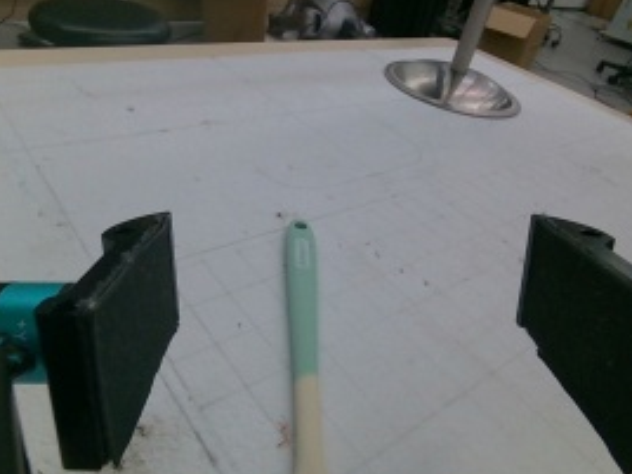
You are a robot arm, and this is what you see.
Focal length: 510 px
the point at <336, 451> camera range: 184 mm.
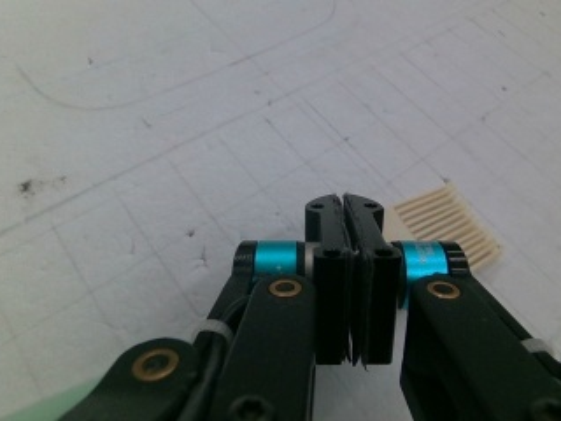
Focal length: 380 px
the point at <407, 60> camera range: 173 mm.
